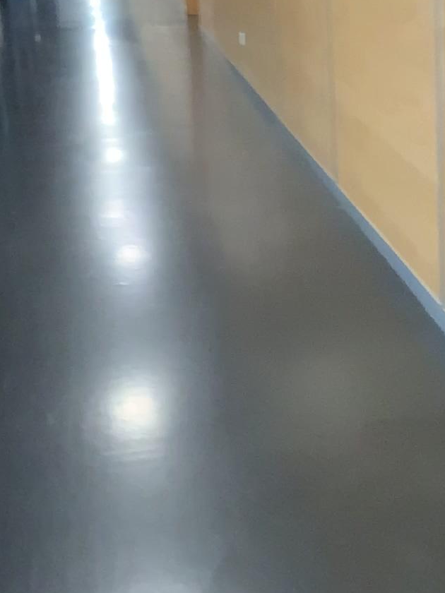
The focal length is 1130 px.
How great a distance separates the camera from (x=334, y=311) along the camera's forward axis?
12.5 feet

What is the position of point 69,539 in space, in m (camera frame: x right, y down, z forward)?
(-0.34, 0.55, 2.64)

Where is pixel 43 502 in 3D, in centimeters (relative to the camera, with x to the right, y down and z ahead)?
(-43, 49, 280)

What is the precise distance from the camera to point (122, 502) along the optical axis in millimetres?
2770

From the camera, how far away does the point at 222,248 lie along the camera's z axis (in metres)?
4.47

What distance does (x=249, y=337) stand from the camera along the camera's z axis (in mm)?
3641

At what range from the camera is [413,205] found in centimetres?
375

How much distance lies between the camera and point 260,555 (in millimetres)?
2531

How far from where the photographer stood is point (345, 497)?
2732 millimetres

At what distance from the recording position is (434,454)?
2889mm

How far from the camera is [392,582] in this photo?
241cm

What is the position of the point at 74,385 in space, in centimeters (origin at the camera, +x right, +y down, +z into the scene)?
(-44, 26, 340)
